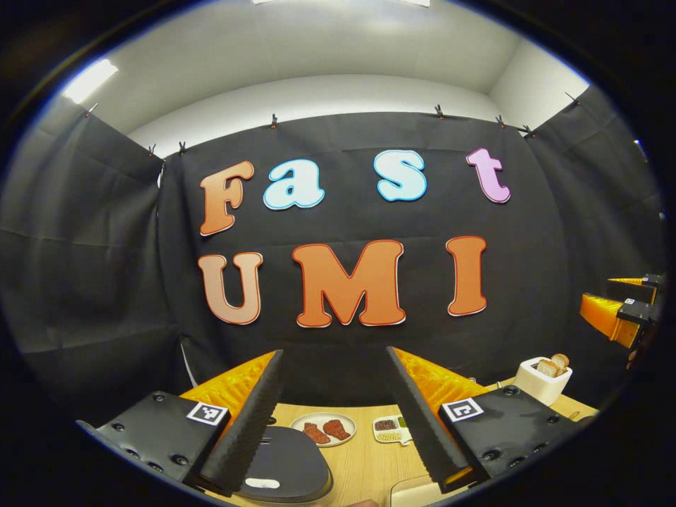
### What's the camera depth reading for the spot at pixel column 398, row 215?
roughly 72.2 centimetres

### What depth does the camera see the spot at pixel column 271, row 152 at?
roughly 87.4 centimetres

### How far does the camera sit from the spot at pixel column 173, row 357?
roughly 72.5 centimetres

### Give me the range from the camera to the spot at pixel column 208, row 306.
roughly 81.1 centimetres

### What's nearer the camera in this picture, the spot at pixel column 185, row 310 or the spot at pixel column 320, row 344?
the spot at pixel column 320, row 344

### What's the camera depth reading for the spot at pixel column 374, row 277?
roughly 69.0 centimetres

